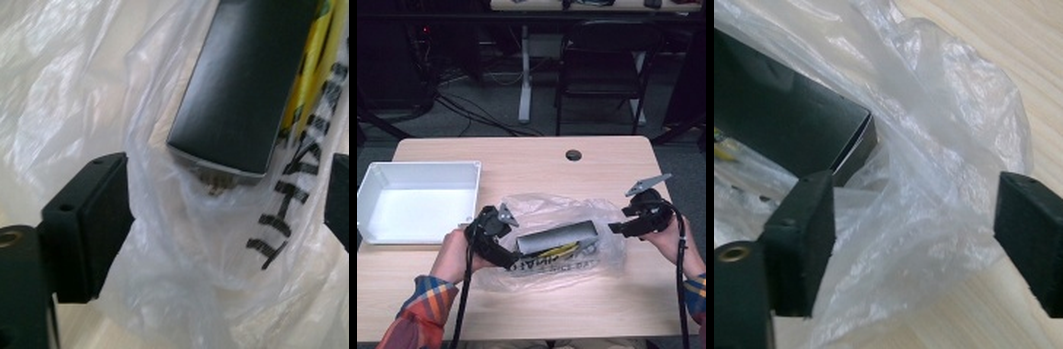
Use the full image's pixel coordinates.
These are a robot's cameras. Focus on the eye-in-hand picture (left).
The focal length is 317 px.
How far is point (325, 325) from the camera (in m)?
0.179
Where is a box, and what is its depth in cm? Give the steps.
Location: (247, 80)
Endpoints: (197, 60), (290, 90)
Apparent size = √((290 − 197)² + (90 − 60)²) = 98 px
True size ≈ 4.8 cm
Distance from the camera = focal length × true size ÷ apparent size = 317 × 4.8 ÷ 98 = 15.5 cm
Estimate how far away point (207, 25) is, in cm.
21.5
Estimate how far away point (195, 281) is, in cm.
18.7
